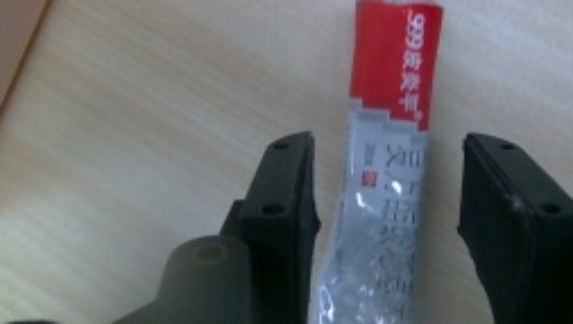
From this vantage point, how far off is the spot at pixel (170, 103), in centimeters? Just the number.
14.3

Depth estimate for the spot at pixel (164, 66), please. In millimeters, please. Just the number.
142

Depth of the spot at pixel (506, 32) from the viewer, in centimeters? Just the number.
11.7

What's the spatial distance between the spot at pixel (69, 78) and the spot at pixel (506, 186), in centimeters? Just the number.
12.5

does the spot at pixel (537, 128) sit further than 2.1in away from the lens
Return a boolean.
True

